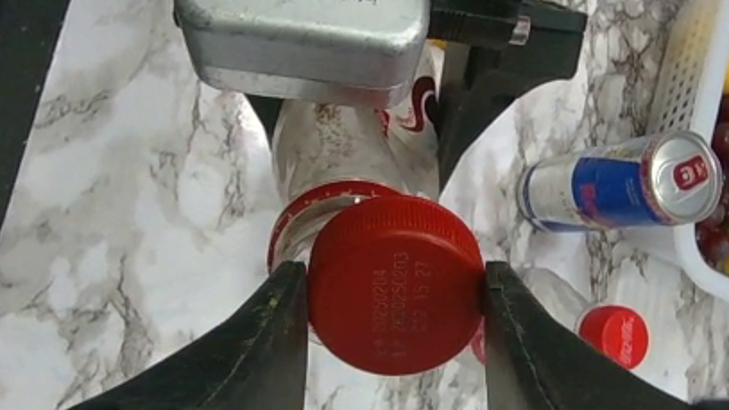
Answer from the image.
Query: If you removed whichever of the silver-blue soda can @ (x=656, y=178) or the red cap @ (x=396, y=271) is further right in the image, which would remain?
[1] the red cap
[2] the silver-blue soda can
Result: [1]
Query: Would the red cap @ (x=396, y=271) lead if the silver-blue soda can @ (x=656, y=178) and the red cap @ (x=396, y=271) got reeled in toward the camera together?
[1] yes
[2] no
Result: [1]
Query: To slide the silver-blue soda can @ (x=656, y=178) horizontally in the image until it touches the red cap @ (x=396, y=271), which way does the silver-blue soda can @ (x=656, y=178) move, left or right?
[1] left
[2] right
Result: [1]
